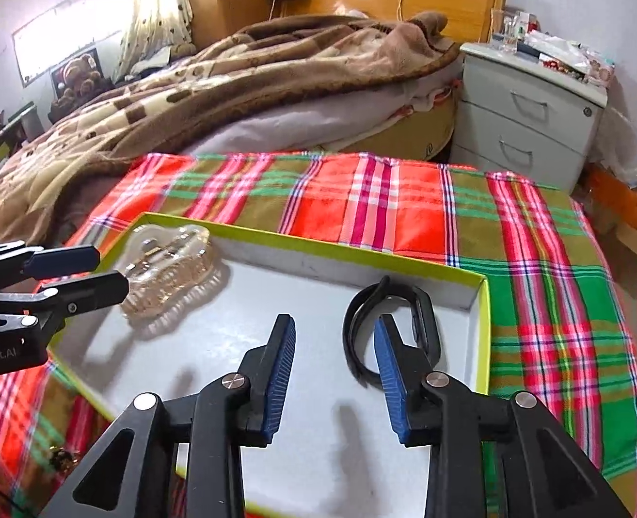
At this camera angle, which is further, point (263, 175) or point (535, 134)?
point (535, 134)

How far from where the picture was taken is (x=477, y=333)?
14.7 centimetres

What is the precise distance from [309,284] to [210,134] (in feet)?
1.309

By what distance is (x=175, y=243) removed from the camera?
20.7 centimetres

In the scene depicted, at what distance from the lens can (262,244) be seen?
20.6 cm

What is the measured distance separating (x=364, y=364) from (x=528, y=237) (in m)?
0.177

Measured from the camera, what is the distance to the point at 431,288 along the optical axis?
0.577ft

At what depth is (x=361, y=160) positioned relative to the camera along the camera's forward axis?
284 mm

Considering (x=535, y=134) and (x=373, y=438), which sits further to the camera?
(x=535, y=134)

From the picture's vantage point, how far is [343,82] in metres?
0.503

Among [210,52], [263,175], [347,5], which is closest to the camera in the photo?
[263,175]

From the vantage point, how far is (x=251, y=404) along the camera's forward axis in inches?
2.91

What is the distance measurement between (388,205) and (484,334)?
0.141 metres

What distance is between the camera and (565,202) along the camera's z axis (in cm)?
23.7

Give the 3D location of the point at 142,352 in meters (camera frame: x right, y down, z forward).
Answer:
(-0.124, 0.066, 0.177)

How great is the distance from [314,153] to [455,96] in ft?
2.079

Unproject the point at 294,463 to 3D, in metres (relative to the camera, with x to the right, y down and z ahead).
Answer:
(-0.013, 0.107, 0.129)

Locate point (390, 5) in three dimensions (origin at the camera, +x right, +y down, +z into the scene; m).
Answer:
(0.303, -1.125, 0.942)

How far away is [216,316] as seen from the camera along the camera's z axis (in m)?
0.193

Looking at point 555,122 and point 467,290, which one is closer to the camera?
point 467,290

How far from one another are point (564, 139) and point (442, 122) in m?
0.346

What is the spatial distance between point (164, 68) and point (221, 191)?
7.016 ft

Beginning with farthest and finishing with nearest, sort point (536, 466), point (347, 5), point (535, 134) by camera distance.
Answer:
1. point (347, 5)
2. point (535, 134)
3. point (536, 466)
